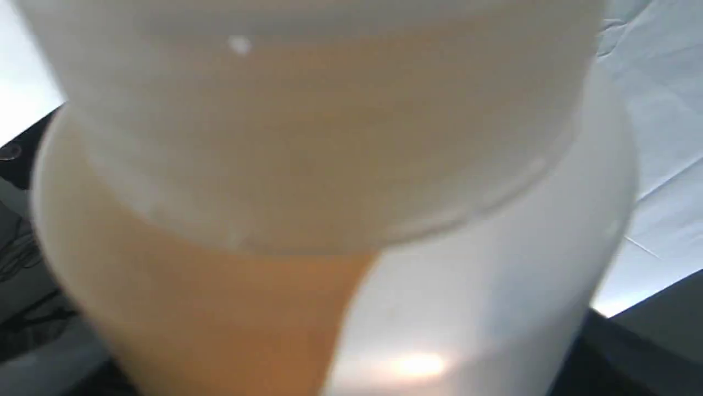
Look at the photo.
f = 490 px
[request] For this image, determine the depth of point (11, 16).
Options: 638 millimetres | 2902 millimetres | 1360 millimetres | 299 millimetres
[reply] 299 millimetres
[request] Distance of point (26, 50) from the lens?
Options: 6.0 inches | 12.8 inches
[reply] 12.8 inches
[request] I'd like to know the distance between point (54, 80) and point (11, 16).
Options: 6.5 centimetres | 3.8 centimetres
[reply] 6.5 centimetres
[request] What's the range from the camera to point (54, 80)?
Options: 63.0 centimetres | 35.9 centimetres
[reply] 35.9 centimetres
